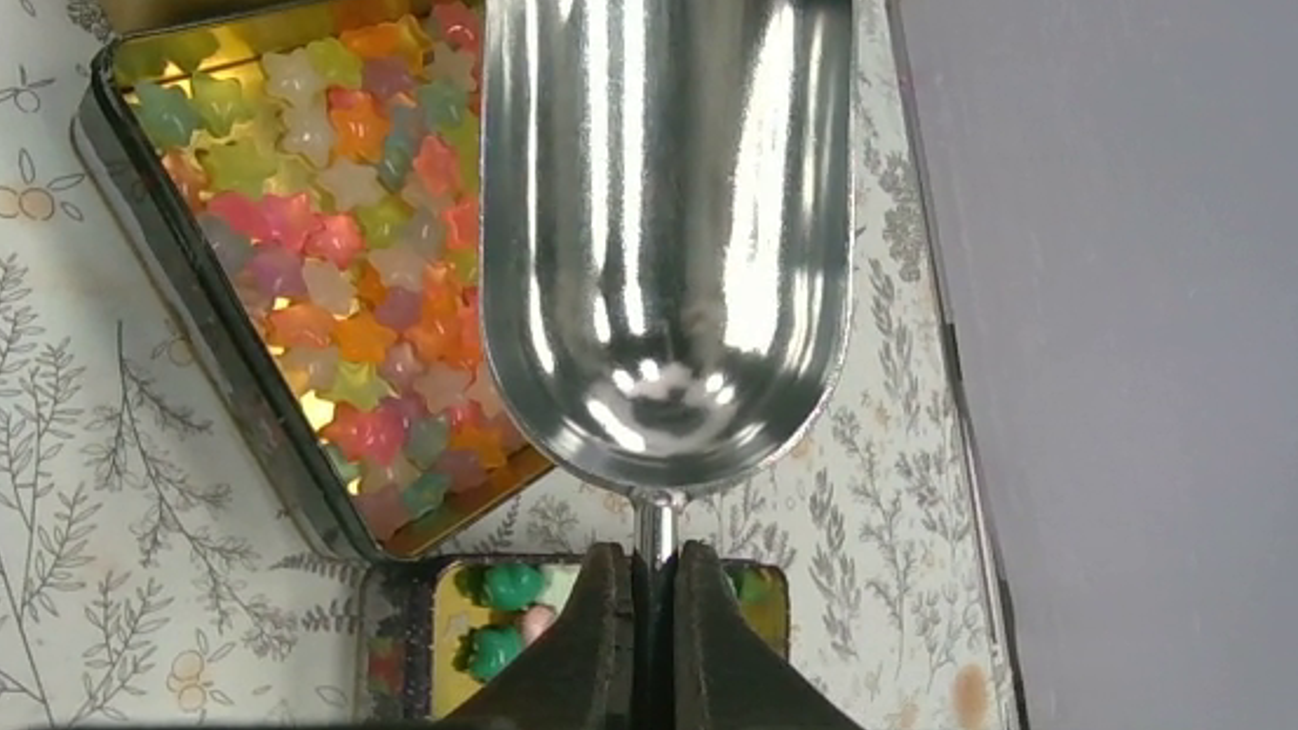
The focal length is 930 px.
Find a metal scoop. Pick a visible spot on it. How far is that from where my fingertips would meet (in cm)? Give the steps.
Where the fingertips would meet: at (658, 565), depth ~ 14.9 cm
Metal scoop: at (663, 85), depth ~ 14.0 cm
Forward = object depth - fingertip depth = 14.0 - 14.9 = -0.9 cm
Right of the fingertips ~ 0.1 cm
Down from the fingertips ~ -7.4 cm
Total distance = sqrt(forward**2 + right**2 + down**2) = sqrt((-0.9)**2 + 0.1**2 + (-7.4)**2) = 7.5 cm
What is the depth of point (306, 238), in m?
0.319
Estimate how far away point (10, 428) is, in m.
0.269
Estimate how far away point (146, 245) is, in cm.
28.5
